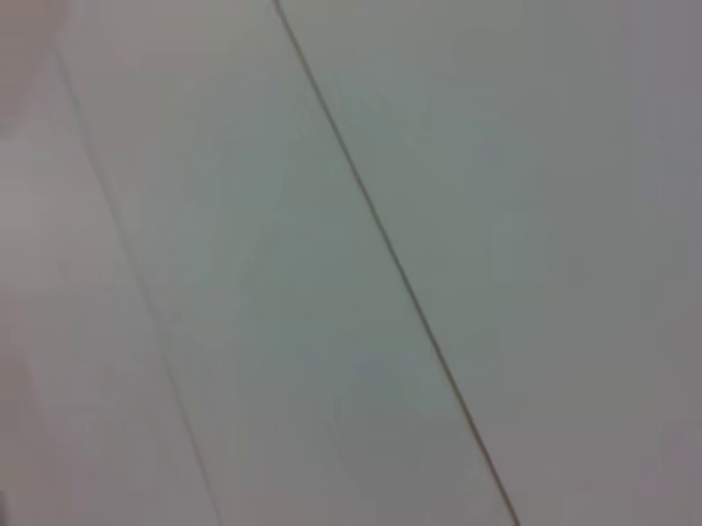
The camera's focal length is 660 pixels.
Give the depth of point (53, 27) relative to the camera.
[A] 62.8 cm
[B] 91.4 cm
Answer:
B
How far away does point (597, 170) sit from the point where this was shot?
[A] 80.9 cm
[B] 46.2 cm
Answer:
B
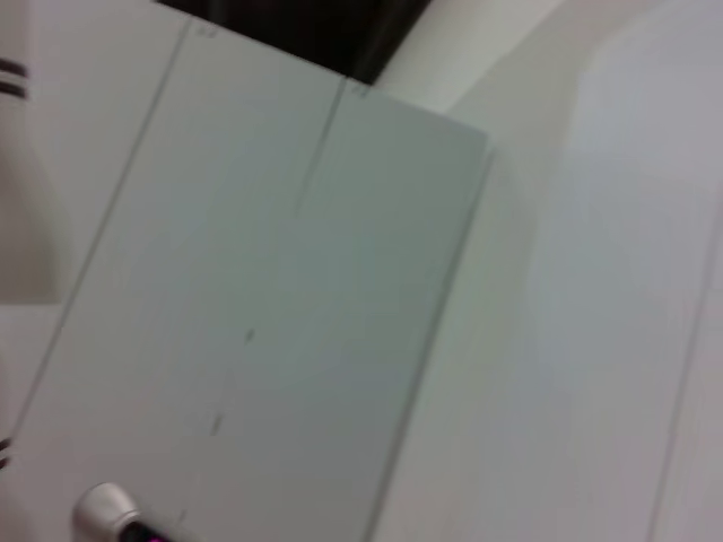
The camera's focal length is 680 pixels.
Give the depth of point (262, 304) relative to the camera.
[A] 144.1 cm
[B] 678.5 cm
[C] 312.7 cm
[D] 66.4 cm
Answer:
A
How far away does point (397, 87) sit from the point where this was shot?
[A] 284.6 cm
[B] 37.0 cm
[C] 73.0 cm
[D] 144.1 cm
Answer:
A
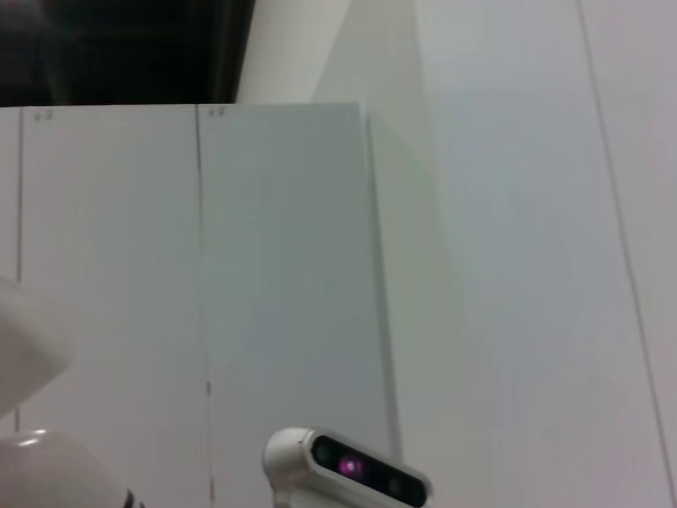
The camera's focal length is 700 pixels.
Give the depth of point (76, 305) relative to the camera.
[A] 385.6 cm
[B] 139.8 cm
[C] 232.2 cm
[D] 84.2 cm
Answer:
B
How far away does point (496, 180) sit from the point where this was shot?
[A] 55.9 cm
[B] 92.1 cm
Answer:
B
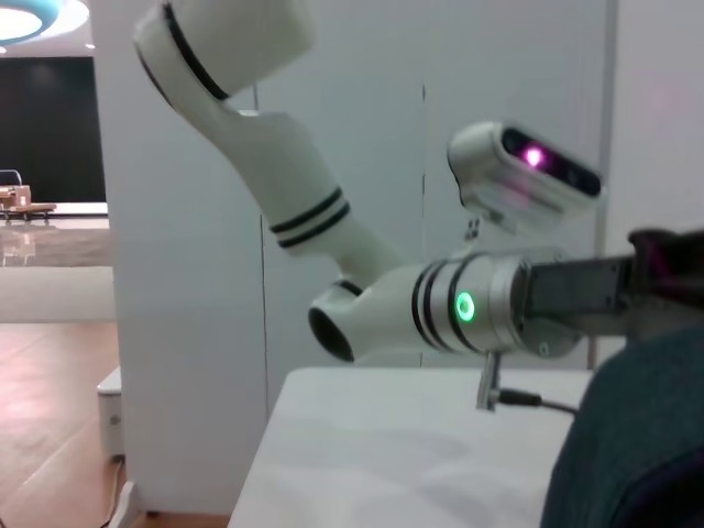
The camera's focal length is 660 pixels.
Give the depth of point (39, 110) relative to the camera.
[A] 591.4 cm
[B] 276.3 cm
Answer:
A
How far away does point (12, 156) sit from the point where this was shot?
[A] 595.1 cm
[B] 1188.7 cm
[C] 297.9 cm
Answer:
A
